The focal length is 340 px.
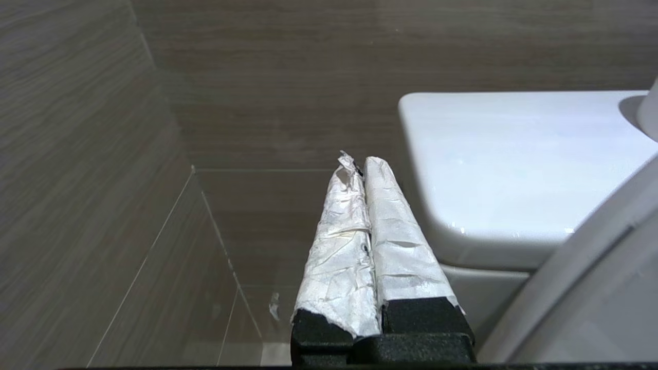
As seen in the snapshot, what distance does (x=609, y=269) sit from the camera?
131 mm

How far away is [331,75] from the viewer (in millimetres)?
387

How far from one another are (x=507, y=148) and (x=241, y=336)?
2.420 feet

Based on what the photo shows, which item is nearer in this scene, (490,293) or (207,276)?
(490,293)

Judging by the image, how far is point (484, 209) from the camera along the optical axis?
0.612 ft

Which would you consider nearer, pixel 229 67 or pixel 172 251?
pixel 229 67

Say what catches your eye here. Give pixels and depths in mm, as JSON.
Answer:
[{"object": "tank", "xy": [514, 164], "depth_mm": 217}]

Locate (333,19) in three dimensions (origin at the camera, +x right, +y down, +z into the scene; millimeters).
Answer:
(7, -179, 345)

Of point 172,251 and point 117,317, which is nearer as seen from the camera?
point 117,317

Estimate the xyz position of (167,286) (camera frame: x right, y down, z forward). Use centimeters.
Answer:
(-21.7, 13.0, 44.9)

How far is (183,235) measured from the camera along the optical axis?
19.67 inches

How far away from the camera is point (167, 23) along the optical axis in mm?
343

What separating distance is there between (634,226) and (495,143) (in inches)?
4.72

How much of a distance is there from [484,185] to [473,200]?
0.016 m

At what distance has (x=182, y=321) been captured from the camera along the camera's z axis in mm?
493

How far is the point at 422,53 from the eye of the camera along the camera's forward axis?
372 millimetres

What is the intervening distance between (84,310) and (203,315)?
0.955ft

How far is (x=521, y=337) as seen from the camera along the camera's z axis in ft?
0.542
